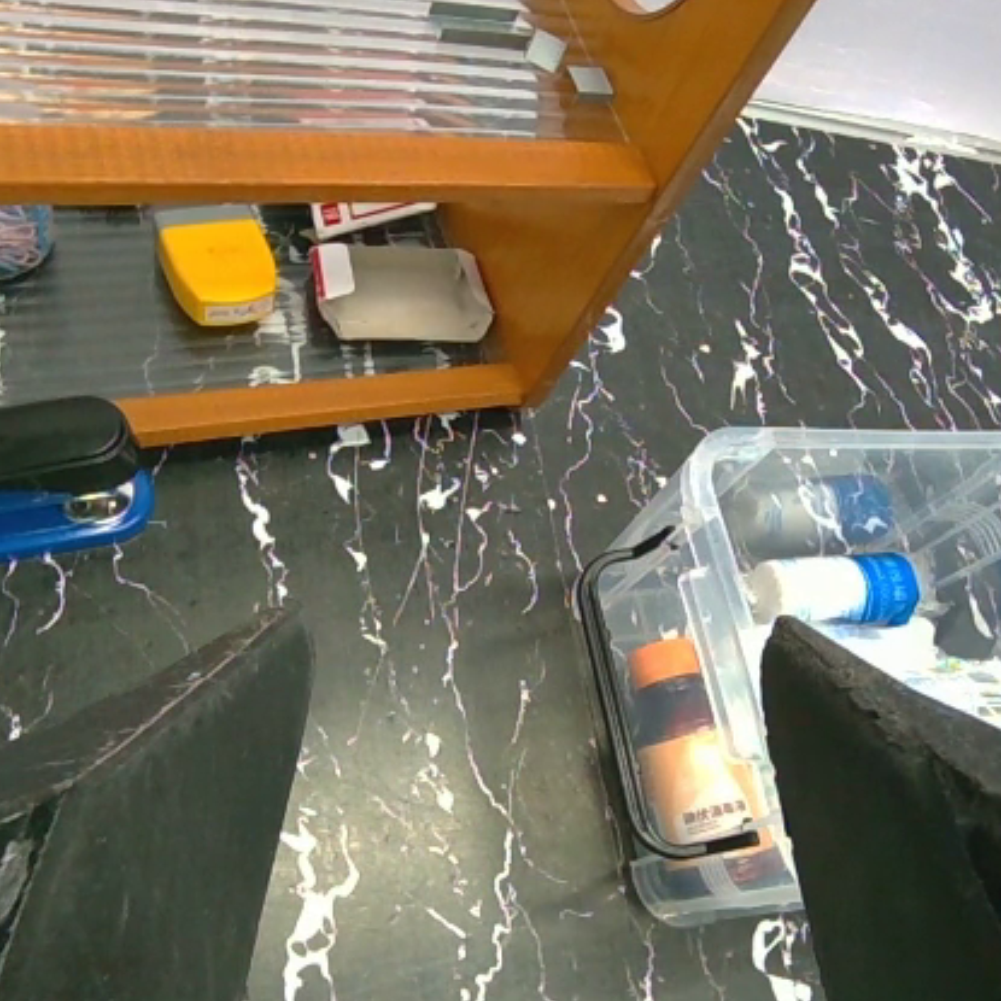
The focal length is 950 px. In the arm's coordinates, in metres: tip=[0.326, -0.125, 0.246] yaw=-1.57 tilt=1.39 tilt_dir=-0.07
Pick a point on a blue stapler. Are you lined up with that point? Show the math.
Blue stapler: pixel (25, 478)
Where the gripper would land if it went straight down: (297, 863)
Error right in the picture ≈ -0.112 m
Error up in the picture ≈ 0.106 m
Picture right, in the arm's axes = (cos(yaw), sin(yaw)) = (cos(-1.57), sin(-1.57)) = (0.001, -1.000)
Picture up, in the arm's axes = (-sin(yaw), cos(yaw)) = (1.000, 0.001)
Move = error right × picture right + error up × picture up = -0.112 × (0.001, -1.000) + 0.106 × (1.000, 0.001) = (0.106, 0.112) m
New position = tip + move = (0.326, -0.125) + (0.106, 0.112) = (0.432, -0.013) m
Distance to move = √(0.106² + 0.112²) = 0.154 m
Lined up (within 0.02 m)? 0.154 ≥ 0.02, so no
